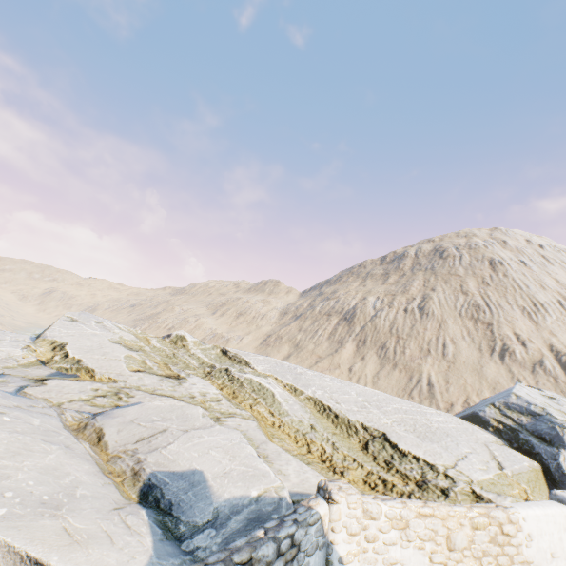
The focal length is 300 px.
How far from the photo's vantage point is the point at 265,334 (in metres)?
70.0

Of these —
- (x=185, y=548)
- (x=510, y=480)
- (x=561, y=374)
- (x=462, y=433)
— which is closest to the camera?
(x=185, y=548)

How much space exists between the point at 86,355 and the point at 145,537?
28.6 feet

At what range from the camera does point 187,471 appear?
5.86 m

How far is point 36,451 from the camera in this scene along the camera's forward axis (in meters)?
4.95

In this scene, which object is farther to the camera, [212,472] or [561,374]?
[561,374]

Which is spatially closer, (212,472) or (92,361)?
(212,472)

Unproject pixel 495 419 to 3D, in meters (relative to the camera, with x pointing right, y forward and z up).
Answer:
(9.91, 14.53, -6.43)

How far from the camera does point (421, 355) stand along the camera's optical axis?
148ft

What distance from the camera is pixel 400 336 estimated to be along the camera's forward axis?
50.7m

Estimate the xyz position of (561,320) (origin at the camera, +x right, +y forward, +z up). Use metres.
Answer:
(42.03, 46.80, -5.67)

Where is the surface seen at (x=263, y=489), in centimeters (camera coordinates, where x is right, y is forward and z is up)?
(-36, 581, -390)

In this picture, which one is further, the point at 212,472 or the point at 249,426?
the point at 249,426

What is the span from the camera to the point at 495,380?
125 ft

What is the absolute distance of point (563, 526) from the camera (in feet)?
24.0

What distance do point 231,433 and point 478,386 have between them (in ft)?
133

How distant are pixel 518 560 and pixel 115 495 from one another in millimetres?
8460

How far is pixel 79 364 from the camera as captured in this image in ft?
35.2

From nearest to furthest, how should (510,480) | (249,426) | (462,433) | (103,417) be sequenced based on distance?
(103,417) → (249,426) → (510,480) → (462,433)

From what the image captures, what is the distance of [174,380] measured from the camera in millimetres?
11187

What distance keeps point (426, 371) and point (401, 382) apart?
3.91 m

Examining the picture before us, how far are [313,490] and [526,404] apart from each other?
41.6ft

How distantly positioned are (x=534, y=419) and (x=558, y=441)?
1.95 meters
